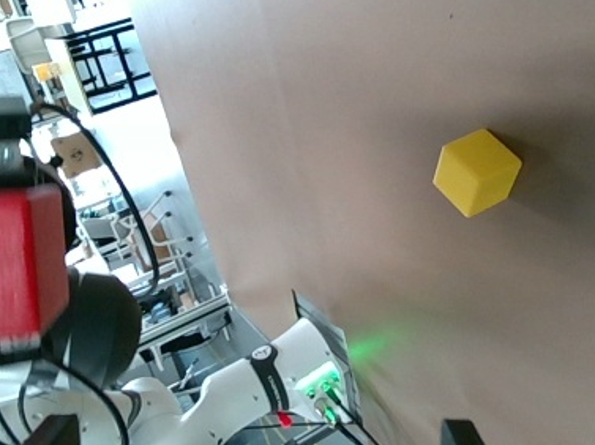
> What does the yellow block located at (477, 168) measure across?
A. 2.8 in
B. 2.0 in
A.
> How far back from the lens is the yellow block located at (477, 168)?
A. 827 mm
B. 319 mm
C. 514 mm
C.
